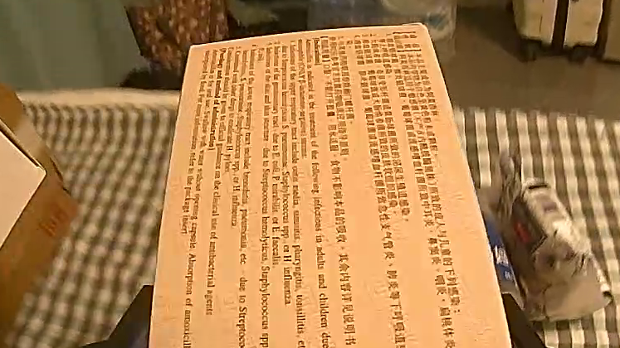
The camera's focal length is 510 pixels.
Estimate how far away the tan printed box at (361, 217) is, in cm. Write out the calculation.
True span ~ 7.3 cm
Edges: (160, 228), (478, 211)
Apparent span = sqrt((478 - 160)**2 + (228 - 211)**2) = 318 px
Depth = focal length * true span / apparent span = 510 * 7.3 / 318 = 11.7 cm
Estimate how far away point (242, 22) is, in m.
1.795
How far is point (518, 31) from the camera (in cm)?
158.1
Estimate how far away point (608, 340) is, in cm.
28.8
